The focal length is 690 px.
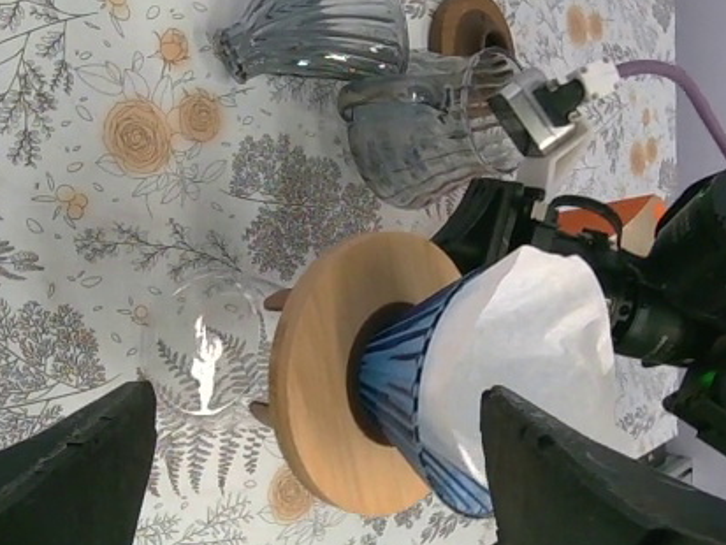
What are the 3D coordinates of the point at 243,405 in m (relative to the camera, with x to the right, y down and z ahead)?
(-0.072, 0.080, 0.408)

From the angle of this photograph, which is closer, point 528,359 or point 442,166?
point 528,359

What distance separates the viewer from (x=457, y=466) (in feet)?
0.67

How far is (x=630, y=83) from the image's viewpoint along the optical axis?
77.9 cm

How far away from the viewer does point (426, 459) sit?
0.21 m

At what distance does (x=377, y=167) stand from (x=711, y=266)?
211 millimetres

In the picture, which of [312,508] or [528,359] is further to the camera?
[312,508]

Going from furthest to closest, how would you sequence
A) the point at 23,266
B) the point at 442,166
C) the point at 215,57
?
the point at 442,166
the point at 215,57
the point at 23,266

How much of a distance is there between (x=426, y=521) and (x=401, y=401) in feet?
1.12

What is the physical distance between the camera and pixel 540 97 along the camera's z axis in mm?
352

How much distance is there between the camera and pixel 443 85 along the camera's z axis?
0.41 meters

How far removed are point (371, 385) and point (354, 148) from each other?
23.6cm

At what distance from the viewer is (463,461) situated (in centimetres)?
20.2

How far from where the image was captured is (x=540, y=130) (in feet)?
1.17

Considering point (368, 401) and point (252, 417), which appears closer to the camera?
point (368, 401)

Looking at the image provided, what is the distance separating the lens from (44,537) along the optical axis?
8.7 cm

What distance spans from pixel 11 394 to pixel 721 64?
87.2 centimetres

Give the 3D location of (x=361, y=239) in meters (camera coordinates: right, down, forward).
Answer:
(-0.001, -0.013, 0.274)

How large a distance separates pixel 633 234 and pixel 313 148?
0.24 metres

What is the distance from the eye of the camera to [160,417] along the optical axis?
368 mm

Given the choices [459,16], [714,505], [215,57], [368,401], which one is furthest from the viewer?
[459,16]

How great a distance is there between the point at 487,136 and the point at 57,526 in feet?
1.41

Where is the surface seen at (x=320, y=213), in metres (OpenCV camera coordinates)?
(-0.028, -0.038, 0.453)
